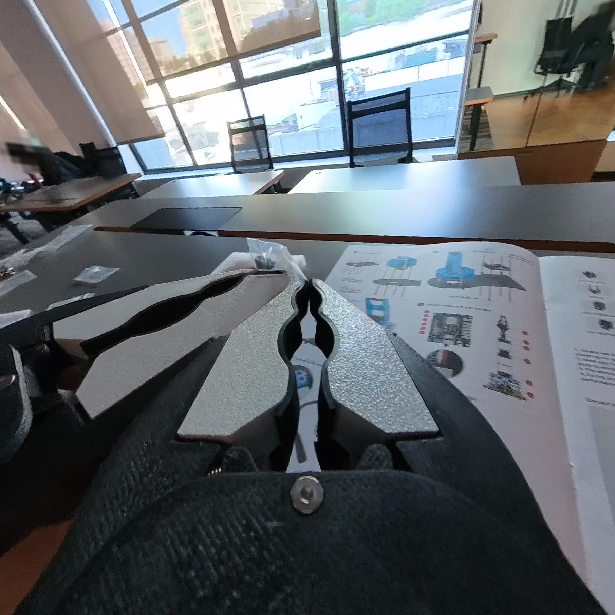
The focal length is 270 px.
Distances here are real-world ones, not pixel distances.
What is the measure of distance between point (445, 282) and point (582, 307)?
0.338 feet

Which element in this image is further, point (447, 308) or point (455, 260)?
point (455, 260)

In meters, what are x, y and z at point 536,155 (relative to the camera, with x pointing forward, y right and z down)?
(2.086, 1.796, -1.189)

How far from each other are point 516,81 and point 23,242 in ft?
19.20

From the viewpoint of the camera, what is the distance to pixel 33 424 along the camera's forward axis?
0.08 metres

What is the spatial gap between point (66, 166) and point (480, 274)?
197.25 inches

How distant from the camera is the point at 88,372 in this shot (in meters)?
0.09

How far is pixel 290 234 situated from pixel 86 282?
0.34 m

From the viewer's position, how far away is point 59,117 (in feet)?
13.90

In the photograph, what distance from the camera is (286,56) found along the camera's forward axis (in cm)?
287.3

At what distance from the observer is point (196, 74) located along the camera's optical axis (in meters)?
3.35

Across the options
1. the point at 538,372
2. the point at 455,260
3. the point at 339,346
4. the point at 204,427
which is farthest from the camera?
the point at 455,260

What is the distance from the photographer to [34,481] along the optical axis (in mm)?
67

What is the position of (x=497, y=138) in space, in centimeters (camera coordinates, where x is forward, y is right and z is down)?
(212.4, 151.6, -134.0)

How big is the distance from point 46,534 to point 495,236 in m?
0.48

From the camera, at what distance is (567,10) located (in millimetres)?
1602

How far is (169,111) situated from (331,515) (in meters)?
5.05

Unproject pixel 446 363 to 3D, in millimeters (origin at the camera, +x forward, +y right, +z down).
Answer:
(202, 104, 42)

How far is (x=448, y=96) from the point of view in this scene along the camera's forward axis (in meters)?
2.58

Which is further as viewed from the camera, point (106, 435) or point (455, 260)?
point (455, 260)

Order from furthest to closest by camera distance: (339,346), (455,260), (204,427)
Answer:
(455,260) → (339,346) → (204,427)

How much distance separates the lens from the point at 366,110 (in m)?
1.94

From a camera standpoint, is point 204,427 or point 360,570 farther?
point 204,427
